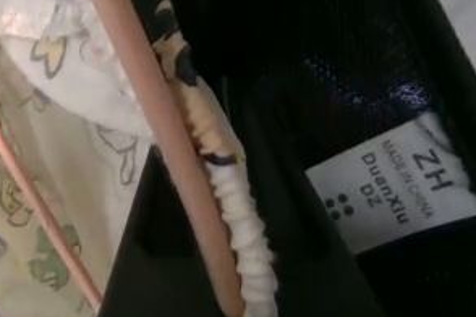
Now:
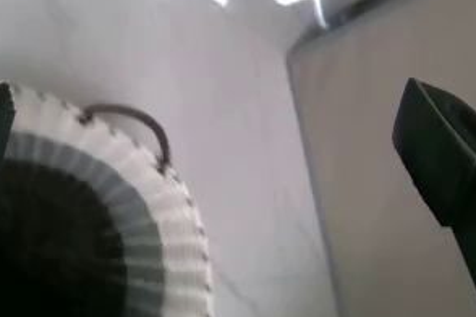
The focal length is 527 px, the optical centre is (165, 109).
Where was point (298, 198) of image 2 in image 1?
out of view
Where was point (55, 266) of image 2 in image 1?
out of view
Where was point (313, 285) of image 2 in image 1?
out of view
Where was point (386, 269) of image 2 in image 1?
out of view
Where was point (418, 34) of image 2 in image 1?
out of view
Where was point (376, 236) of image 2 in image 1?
out of view
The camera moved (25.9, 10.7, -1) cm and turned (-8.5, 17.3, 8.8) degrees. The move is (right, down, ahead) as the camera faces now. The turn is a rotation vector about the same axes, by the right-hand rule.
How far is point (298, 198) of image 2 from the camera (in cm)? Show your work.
In image 1: out of view, so can't triangulate
Depth by eye ≈ 140.8 cm
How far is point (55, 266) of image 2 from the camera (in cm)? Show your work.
In image 1: out of view, so can't triangulate
Depth by eye ≈ 103.7 cm
